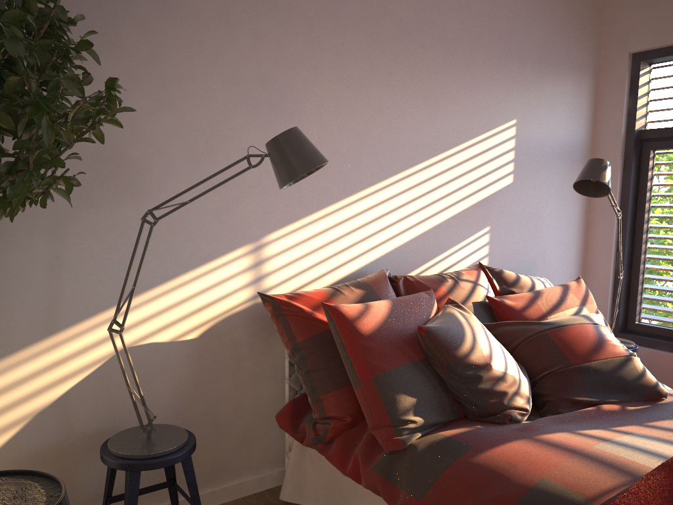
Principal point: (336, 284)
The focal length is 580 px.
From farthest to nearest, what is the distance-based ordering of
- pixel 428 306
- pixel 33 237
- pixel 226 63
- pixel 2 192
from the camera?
pixel 428 306 > pixel 226 63 > pixel 33 237 > pixel 2 192

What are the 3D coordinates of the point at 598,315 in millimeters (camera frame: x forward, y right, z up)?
(2941, 1324, -155)

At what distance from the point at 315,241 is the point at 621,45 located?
2.65m

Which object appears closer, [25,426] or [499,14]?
[25,426]

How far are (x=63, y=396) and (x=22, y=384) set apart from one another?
15 centimetres

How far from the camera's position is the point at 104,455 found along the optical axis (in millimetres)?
2013

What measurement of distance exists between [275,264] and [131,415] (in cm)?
89

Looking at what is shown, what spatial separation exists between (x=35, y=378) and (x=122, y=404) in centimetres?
35

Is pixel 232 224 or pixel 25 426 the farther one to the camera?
pixel 232 224

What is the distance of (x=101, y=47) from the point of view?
83.4 inches

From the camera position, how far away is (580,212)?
405 cm

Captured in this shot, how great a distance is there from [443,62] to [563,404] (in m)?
1.87

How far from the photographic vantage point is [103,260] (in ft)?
7.27

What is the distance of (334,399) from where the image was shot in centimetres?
234

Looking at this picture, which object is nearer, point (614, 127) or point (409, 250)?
point (409, 250)

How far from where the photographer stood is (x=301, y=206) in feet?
8.87

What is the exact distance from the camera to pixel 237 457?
2.67 metres

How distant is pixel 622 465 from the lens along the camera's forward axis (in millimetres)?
1827

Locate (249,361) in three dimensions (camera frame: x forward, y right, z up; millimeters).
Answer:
(2645, -396, -349)

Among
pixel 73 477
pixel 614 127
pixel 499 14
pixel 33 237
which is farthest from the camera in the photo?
pixel 614 127

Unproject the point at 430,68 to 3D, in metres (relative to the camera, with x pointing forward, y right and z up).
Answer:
(3.07, 0.50, 1.14)

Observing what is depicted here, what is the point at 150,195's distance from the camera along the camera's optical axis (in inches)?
90.2

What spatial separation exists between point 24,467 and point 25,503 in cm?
61
